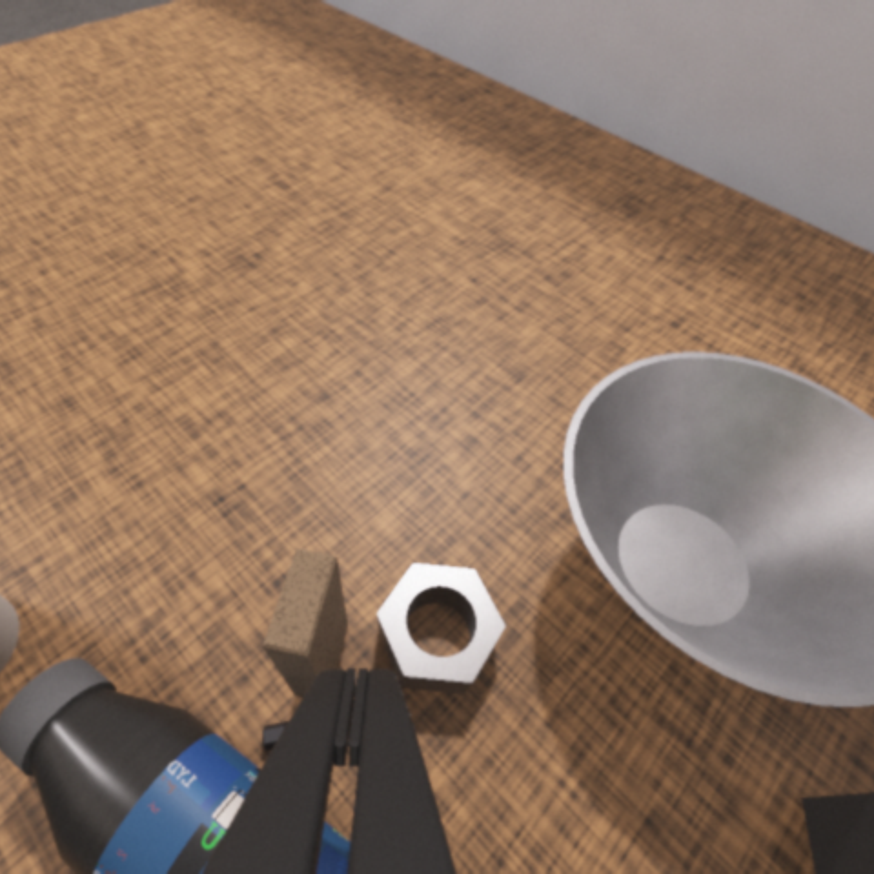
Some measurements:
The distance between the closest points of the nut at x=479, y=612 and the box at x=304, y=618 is 1.1 centimeters.
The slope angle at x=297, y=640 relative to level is 1°.
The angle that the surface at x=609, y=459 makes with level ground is 58°.
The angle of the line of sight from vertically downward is 35°.
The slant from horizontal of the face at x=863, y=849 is 90°.
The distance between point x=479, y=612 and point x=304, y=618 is 7.2 centimeters.
